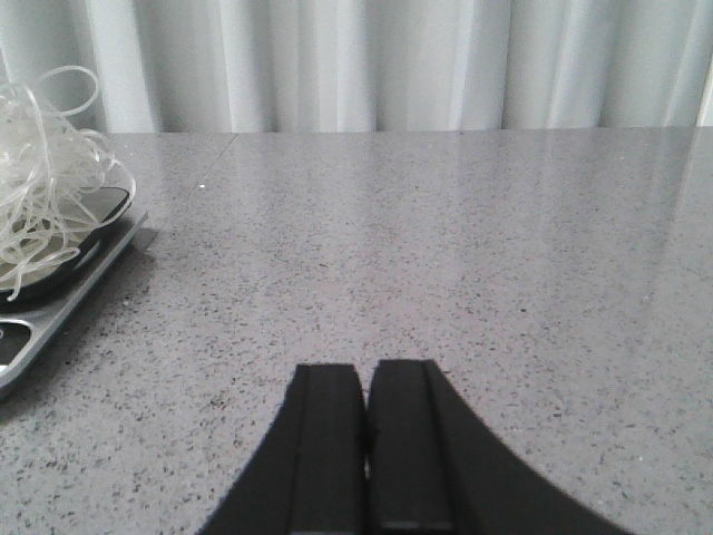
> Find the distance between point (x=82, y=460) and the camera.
Roughly 21.0 cm from the viewpoint.
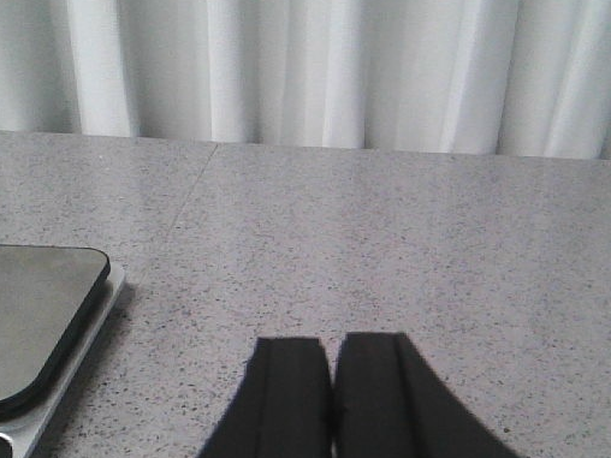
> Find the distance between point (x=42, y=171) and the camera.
Roughly 60.0 cm from the viewpoint.
